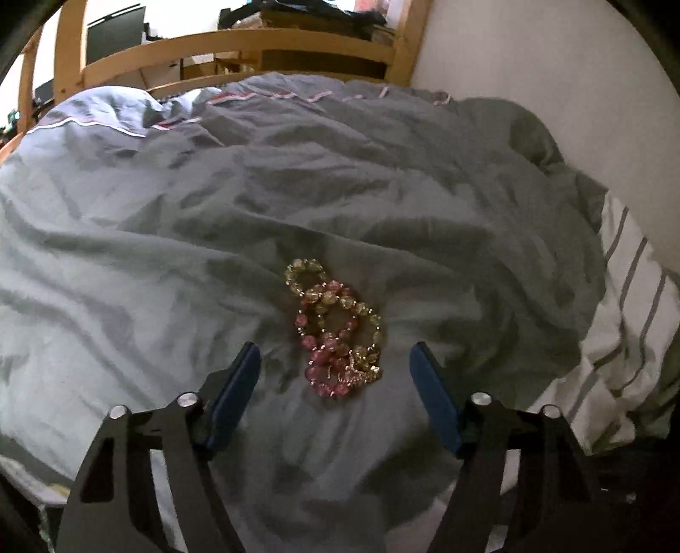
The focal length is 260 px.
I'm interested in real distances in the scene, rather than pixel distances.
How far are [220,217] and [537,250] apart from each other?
0.941 ft

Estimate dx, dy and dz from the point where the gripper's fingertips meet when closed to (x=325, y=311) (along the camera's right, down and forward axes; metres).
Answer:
(-0.007, -0.019, 0.017)

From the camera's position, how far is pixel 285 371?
12.6 centimetres

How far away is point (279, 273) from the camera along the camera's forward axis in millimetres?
149

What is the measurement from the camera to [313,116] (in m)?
0.292

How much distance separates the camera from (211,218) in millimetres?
145

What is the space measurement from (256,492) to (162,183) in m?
0.217

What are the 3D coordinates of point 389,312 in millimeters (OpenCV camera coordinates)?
(30, 17, 150)

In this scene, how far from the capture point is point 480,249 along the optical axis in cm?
15.3

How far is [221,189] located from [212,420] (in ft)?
0.478

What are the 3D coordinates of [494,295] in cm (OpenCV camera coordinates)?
(10.2, 0.8, 14.9)

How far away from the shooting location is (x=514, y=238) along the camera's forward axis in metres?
0.217

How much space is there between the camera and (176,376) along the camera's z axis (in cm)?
10.5

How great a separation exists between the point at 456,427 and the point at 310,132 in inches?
11.64

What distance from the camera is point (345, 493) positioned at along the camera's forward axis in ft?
0.258

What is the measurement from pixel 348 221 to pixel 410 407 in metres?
0.118

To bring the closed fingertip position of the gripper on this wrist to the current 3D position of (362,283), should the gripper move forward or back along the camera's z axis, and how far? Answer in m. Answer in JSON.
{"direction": "forward", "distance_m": 0.027}

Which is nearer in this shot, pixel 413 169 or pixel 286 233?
pixel 286 233

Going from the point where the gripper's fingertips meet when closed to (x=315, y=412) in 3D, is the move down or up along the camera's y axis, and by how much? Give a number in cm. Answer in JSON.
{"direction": "down", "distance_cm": 2.6}

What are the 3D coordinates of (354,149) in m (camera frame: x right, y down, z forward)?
(0.018, -0.144, 0.257)

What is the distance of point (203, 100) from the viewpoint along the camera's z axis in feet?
1.033

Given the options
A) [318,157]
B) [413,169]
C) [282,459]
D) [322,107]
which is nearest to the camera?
[282,459]

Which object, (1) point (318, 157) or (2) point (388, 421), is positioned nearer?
(2) point (388, 421)

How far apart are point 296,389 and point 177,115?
1.392ft

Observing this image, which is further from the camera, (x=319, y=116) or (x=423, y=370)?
(x=319, y=116)

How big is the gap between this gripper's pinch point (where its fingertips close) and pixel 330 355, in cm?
0.5

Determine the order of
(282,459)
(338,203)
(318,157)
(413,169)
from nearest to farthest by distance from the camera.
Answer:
1. (282,459)
2. (338,203)
3. (318,157)
4. (413,169)
